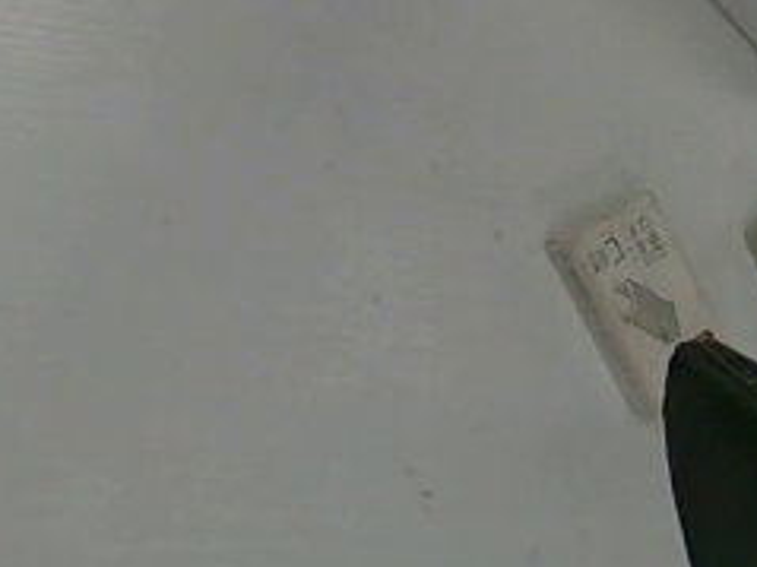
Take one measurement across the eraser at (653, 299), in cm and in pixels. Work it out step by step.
Real span ≈ 3.2 cm
Endpoints: (593, 331), (694, 278)
Span in the image = √((694 - 593)² + (331 - 278)²) = 114 px
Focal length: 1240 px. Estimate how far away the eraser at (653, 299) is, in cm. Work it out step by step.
Distance from the camera = focal length · real span / span in the image = 1240 · 3.2 / 114 = 34.8 cm
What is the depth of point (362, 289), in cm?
33.0
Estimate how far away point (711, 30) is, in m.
0.37
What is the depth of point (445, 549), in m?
0.33
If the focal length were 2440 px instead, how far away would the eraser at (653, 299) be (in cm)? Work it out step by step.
Distance from the camera = focal length · real span / span in the image = 2440 · 3.2 / 114 = 68.5 cm
